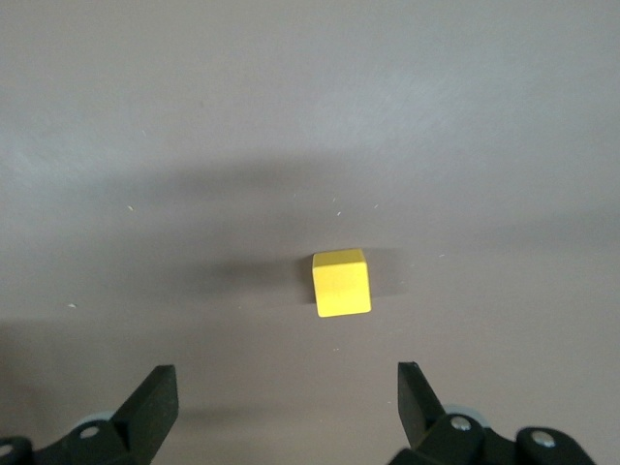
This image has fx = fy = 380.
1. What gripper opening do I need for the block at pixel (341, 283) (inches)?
Width-wise, the block at pixel (341, 283) comes in at 2.1in.
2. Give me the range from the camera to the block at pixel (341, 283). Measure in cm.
From the viewpoint of this photo, the block at pixel (341, 283) is 35.6cm away.
